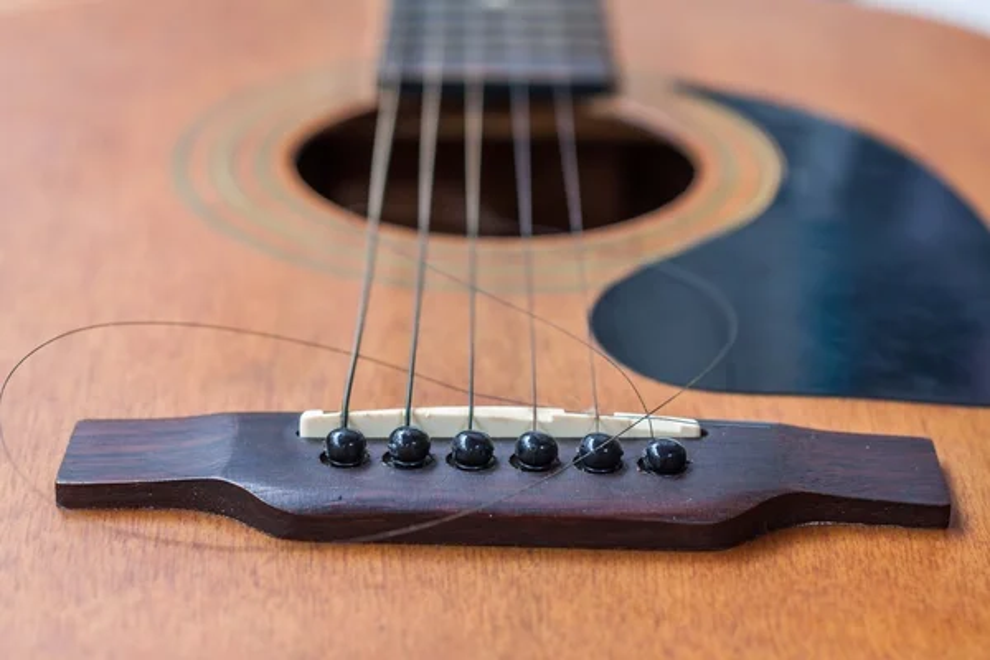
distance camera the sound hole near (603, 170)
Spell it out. Forty-nine centimetres.
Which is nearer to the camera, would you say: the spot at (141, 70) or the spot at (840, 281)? The spot at (840, 281).
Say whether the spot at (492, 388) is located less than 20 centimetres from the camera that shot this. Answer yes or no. No.
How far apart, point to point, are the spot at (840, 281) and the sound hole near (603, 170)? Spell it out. Eleven centimetres.
